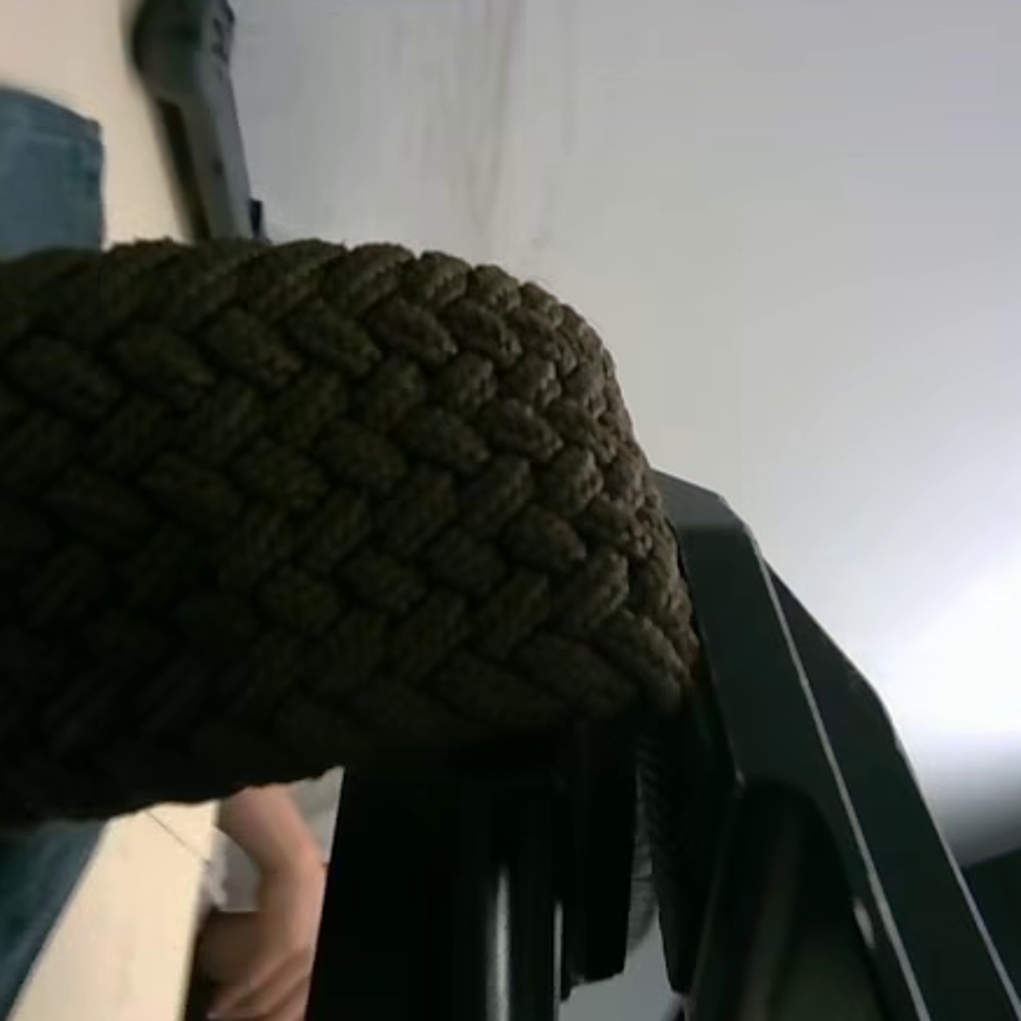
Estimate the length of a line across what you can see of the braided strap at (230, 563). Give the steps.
Real span ≈ 3.6 cm
Opposite edges: (203, 247), (250, 785)
Apparent span = sqrt((250 - 203)^2 + (785 - 247)^2) = 540 px
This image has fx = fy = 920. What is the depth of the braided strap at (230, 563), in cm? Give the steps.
Distance from the camera = focal length * real span / apparent span = 920 * 3.6 / 540 = 6.1 cm
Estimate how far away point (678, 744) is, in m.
0.062
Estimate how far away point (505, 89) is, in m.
0.671
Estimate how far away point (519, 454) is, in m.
0.062
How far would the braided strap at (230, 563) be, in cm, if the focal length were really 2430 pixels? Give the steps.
Distance from the camera = focal length * real span / apparent span = 2430 * 3.6 / 540 = 16.2 cm
